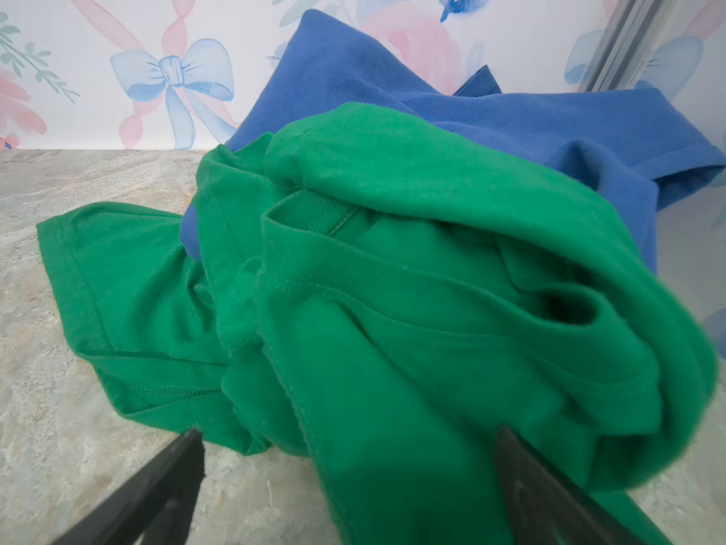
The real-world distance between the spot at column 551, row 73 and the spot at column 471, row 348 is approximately 415mm.
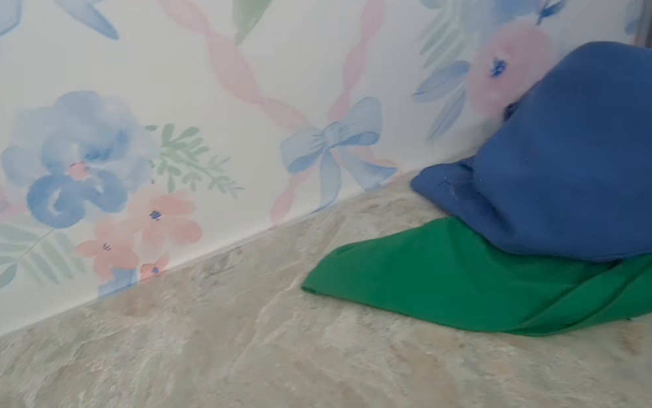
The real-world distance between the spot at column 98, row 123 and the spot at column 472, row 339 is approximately 404mm.
